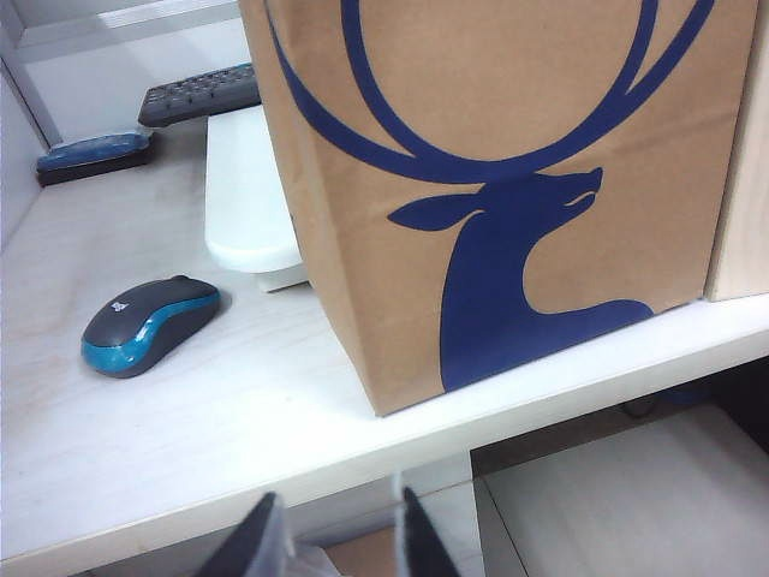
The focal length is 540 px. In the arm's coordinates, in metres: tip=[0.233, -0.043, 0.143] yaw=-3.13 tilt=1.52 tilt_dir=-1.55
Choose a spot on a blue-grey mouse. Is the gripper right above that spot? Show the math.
Blue-grey mouse: at (149, 323)
Going straight down, the gripper lands: below the picture
Offset right in the picture ~ -0.165 m
Offset up in the picture ~ 0.219 m
Picture right, in the arm's axes = (cos(yaw), sin(yaw)) = (cos(-3.13), sin(-3.13)) = (-1.000, -0.012)
Picture up, in the arm's axes = (-sin(yaw), cos(yaw)) = (0.012, -1.000)
Move = offset right * picture right + offset up * picture up = -0.165 * (-1.000, -0.012) + 0.219 * (0.012, -1.000) = (0.168, -0.217) m
Target = tip + move = (0.233, -0.043) + (0.168, -0.217) = (0.401, -0.260) m
Length of the move = sqrt(0.168**2 + (-0.217)**2) = 0.274 m
Lined up (within 0.02 m)? 0.274 >= 0.02, so no
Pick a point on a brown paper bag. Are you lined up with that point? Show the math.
Brown paper bag: at (504, 179)
Going straight down, the gripper lands: below the picture
Offset right in the picture ~ 0.053 m
Offset up in the picture ~ 0.167 m
Picture right, in the arm's axes = (cos(yaw), sin(yaw)) = (cos(-3.13), sin(-3.13)) = (-1.000, -0.012)
Picture up, in the arm's axes = (-sin(yaw), cos(yaw)) = (0.012, -1.000)
Move = offset right * picture right + offset up * picture up = 0.053 * (-1.000, -0.012) + 0.167 * (0.012, -1.000) = (-0.051, -0.168) m
Target = tip + move = (0.233, -0.043) + (-0.051, -0.168) = (0.182, -0.211) m
Length of the move = sqrt((-0.051)**2 + (-0.168)**2) = 0.176 m
Lined up (within 0.02 m)? 0.176 >= 0.02, so no
